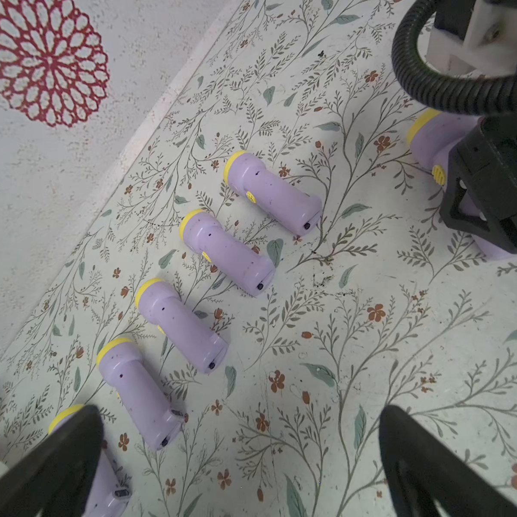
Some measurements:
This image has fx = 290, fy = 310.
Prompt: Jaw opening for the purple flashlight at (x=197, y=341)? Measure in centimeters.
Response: 3.5

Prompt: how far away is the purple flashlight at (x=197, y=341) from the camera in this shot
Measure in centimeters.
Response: 29.0

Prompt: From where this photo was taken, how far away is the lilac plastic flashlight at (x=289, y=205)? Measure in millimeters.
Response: 287

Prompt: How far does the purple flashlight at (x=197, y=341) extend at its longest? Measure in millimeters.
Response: 125

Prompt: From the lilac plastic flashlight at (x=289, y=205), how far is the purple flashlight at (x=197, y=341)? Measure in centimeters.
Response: 15.6

